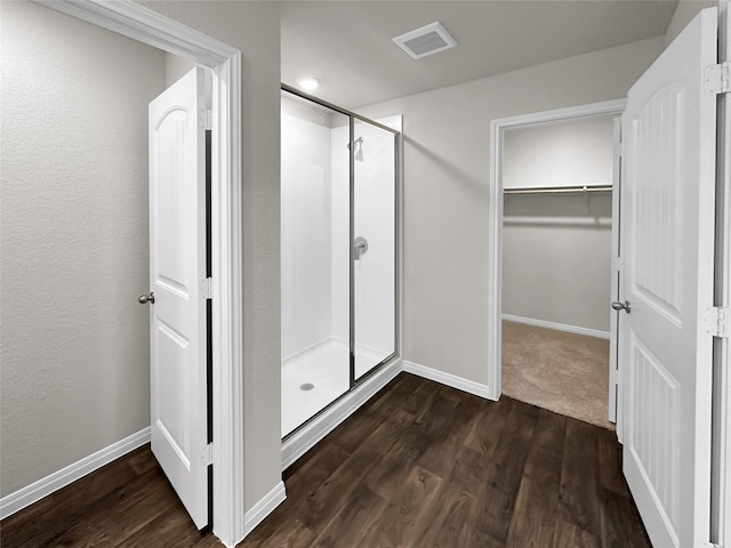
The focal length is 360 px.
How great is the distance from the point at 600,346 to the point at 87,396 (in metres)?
4.51

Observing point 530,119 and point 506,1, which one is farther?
point 530,119

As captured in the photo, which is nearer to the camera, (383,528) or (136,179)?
(383,528)

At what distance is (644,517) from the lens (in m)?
1.57

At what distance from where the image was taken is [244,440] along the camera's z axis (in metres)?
1.57

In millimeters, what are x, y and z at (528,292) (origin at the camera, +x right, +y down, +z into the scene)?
(2137, 247, 4688)

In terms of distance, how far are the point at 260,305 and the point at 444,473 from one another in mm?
1370

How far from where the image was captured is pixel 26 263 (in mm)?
1699

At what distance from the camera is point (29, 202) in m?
1.69

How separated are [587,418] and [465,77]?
259 cm

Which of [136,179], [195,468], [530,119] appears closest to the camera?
[195,468]

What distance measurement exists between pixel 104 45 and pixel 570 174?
14.6 ft

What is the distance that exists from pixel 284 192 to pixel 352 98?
1038mm

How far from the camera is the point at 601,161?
401 centimetres

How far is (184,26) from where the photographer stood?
126 centimetres

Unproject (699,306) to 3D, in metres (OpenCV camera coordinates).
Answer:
(1.05, 0.10, 1.12)

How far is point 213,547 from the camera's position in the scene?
1.50 m

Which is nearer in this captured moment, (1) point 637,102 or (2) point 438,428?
(1) point 637,102

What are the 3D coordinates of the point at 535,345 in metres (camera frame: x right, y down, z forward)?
(1.87, 0.79, 3.93)

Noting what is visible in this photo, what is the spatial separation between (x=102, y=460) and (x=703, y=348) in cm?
280

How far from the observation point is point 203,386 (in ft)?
5.00

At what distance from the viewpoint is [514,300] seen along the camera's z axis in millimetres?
4805

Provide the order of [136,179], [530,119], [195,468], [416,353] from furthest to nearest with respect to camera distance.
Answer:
[416,353] → [530,119] → [136,179] → [195,468]
